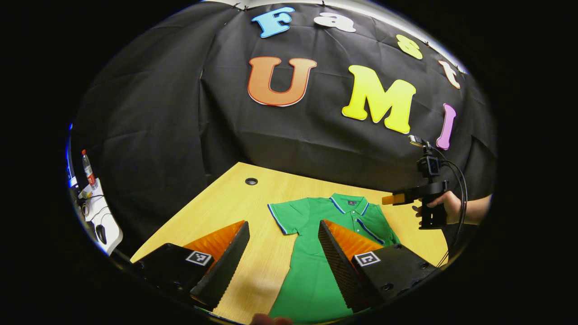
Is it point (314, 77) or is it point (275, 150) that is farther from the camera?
point (275, 150)

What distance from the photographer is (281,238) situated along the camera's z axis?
324mm

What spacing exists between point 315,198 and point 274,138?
13.62 inches

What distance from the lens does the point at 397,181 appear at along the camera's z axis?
1.902 feet

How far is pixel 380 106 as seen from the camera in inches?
18.63

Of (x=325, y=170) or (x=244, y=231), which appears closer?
(x=244, y=231)

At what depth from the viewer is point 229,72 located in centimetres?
50.2

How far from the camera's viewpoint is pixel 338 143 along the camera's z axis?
0.592 metres

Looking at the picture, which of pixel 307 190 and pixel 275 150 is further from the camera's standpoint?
pixel 275 150

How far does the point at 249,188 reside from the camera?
52.1 centimetres

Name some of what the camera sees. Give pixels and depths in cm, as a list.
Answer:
- green shirt [315,253]: 28.1 cm
- black cloth wall [180,113]: 47.2 cm

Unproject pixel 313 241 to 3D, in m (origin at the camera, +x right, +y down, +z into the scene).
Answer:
(0.065, 0.218, 0.316)

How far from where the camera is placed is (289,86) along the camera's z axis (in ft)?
1.734

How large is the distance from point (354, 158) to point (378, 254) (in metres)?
0.602

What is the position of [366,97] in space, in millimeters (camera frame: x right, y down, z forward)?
(330, -324, 475)

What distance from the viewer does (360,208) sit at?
1.546 ft

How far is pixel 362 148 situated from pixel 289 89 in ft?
1.408

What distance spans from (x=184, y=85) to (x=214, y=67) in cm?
17.8
